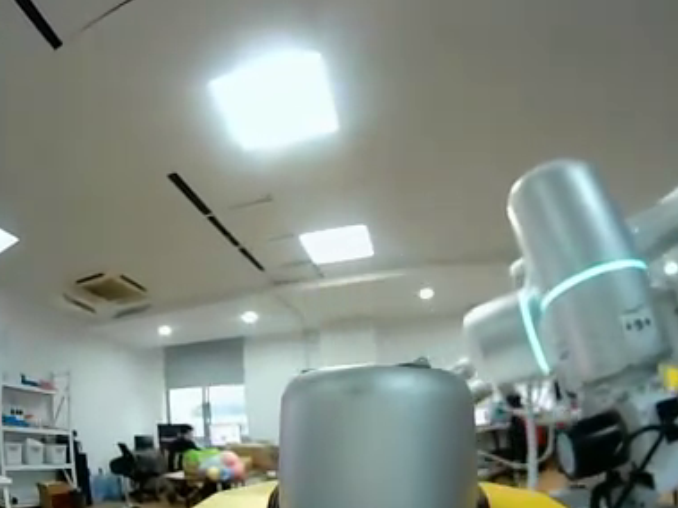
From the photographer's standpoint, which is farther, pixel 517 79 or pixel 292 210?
pixel 292 210

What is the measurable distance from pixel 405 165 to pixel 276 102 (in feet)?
3.514

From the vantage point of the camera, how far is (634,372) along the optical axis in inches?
7.70

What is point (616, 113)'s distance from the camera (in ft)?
6.388

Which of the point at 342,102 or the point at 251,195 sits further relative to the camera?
the point at 251,195

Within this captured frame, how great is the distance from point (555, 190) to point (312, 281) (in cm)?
398.3

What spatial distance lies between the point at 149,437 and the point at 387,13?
19.314ft

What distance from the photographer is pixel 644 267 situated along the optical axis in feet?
0.755

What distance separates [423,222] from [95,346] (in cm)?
460.4

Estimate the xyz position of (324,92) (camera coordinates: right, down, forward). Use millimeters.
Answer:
(-96, -874, 1910)

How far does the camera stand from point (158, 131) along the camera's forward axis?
6.637 ft

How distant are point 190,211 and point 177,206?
120mm

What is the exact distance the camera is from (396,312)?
16.461ft

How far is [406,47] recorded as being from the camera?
1721mm

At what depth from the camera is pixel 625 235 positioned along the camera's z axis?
0.805ft

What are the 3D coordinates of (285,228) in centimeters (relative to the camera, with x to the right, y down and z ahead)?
(-45.9, -22.8, 322.8)

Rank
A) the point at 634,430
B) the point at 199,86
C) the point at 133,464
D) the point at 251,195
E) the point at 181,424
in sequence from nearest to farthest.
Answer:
1. the point at 634,430
2. the point at 199,86
3. the point at 251,195
4. the point at 133,464
5. the point at 181,424

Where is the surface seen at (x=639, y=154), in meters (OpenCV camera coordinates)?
(2.341, -0.945, 2.285)

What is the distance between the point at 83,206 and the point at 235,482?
7.405 ft

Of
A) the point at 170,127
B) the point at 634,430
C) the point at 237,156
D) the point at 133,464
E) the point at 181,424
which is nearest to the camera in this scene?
the point at 634,430

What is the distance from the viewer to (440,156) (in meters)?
2.522

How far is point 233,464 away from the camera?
1861 mm

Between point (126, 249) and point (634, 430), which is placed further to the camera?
point (126, 249)
